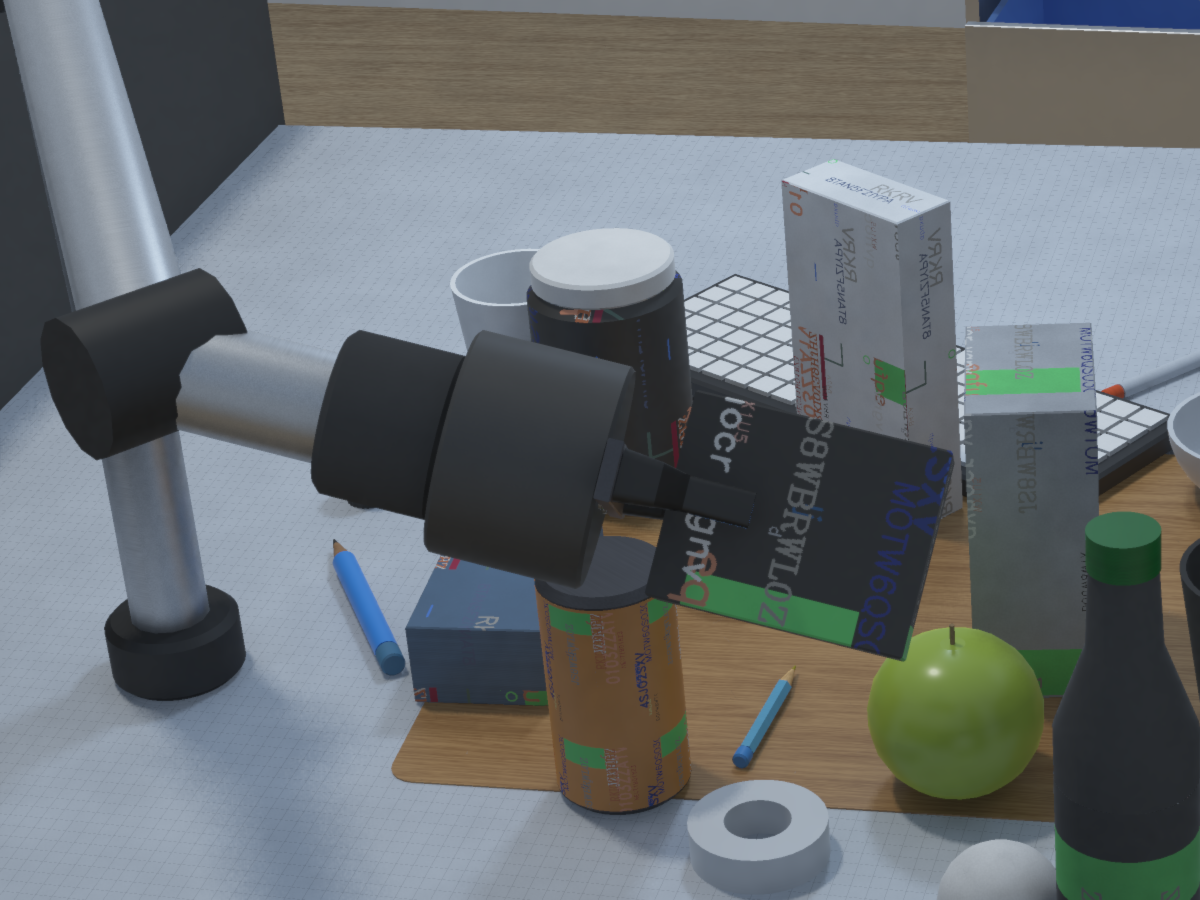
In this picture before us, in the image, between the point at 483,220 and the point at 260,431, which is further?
the point at 483,220

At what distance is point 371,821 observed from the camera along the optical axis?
59.26 inches

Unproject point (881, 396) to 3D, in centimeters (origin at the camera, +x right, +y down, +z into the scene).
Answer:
(15.4, -2.9, 168.4)

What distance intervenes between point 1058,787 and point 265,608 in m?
0.567

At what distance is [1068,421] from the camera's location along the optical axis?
147.3 cm

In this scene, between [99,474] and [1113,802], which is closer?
[1113,802]

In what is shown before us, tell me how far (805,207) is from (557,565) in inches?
24.42

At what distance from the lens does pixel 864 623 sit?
1.087m

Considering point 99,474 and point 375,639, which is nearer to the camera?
point 375,639

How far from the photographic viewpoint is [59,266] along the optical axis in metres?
2.019

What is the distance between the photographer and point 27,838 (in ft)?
4.983

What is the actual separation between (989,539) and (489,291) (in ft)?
1.472

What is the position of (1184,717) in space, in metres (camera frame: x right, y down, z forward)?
(0.237, 0.108, 1.252)

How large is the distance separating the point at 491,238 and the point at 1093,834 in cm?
95.2

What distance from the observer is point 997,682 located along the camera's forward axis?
1438 millimetres

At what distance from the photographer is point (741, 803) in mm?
1457

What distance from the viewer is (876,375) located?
1.681 m
